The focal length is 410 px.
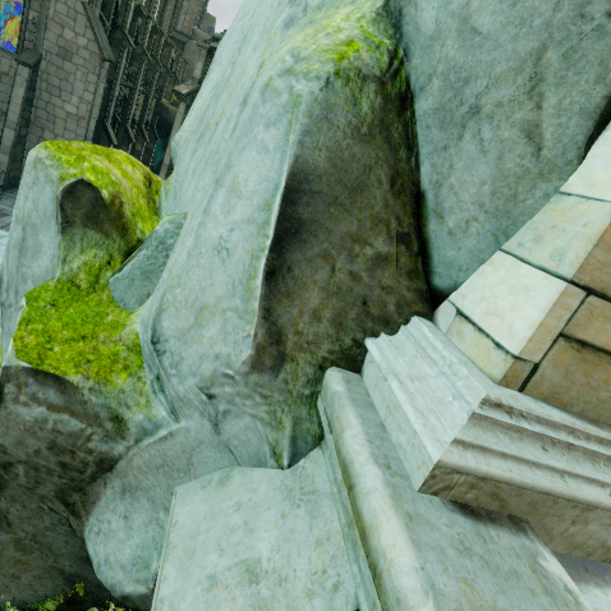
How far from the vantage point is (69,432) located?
238 centimetres

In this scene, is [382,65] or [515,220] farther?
[382,65]

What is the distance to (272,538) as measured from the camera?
1.58 meters

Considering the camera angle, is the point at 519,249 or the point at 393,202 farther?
the point at 393,202

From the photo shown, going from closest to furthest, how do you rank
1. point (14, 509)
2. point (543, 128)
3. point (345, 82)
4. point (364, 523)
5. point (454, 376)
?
1. point (364, 523)
2. point (454, 376)
3. point (543, 128)
4. point (345, 82)
5. point (14, 509)

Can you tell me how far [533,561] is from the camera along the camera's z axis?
1314mm

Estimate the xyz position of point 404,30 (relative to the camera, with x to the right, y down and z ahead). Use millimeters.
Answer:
(513, -1420, 2182)

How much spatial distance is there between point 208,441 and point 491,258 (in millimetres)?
1699

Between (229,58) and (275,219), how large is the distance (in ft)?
9.12

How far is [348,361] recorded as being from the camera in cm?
209

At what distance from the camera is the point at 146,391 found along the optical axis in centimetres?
242

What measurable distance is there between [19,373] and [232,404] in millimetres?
1323

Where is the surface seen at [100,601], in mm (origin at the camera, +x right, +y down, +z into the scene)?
(-1653, 2389, 3199)

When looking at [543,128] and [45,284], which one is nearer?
[543,128]

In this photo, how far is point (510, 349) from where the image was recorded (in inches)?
65.4

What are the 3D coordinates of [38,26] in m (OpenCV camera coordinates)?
(-12.09, -12.62, 19.24)

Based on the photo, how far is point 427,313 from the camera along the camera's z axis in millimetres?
2226

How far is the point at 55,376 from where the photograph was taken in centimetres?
234

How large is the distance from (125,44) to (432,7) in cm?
3504

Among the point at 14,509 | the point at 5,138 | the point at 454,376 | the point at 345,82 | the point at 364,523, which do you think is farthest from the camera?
the point at 5,138

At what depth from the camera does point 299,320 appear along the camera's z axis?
2007 millimetres

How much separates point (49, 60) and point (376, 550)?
25.3 metres

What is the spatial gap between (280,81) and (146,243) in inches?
61.0
